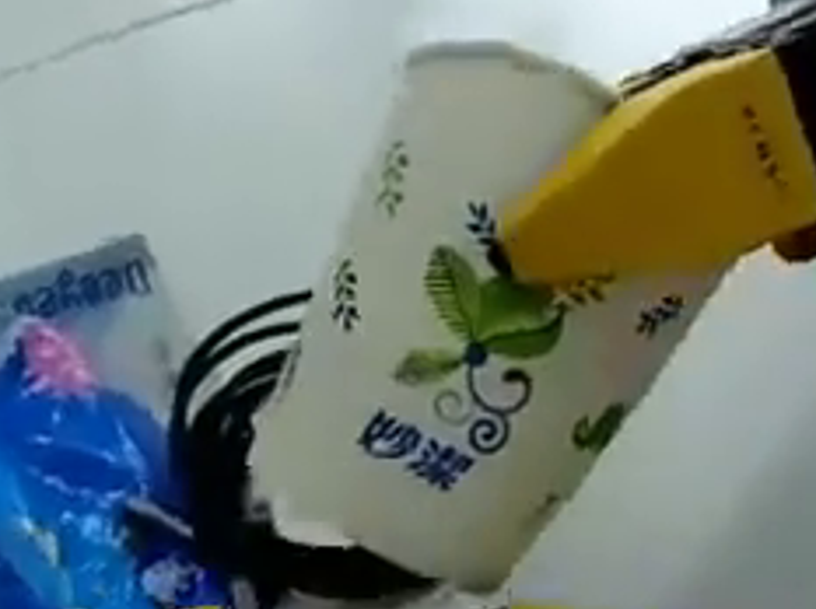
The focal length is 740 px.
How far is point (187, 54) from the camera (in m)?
0.48
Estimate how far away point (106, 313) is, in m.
0.28
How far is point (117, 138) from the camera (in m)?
0.40
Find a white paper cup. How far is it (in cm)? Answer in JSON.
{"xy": [457, 393], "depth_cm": 10.9}
